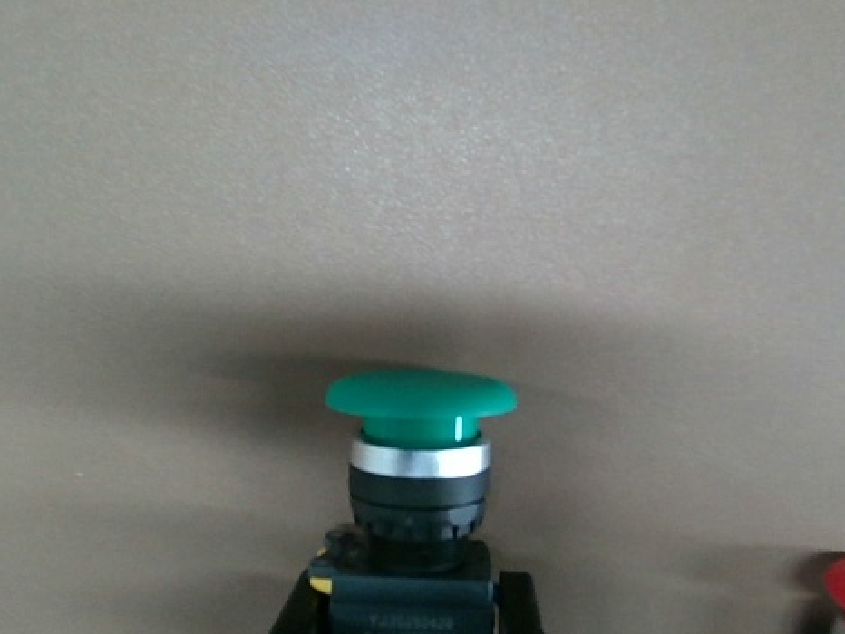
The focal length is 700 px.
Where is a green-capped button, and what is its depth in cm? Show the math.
Pixel: (419, 410)
Edge pixels: (330, 409), (514, 409)
Span in the image = 514 - 330 = 184 px
True span: about 3.7 cm
Distance = focal length * true span / span in the image = 700 * 3.7 / 184 = 14.1 cm
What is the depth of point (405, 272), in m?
0.159
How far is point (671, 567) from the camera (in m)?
0.173
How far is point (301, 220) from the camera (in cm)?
15.6
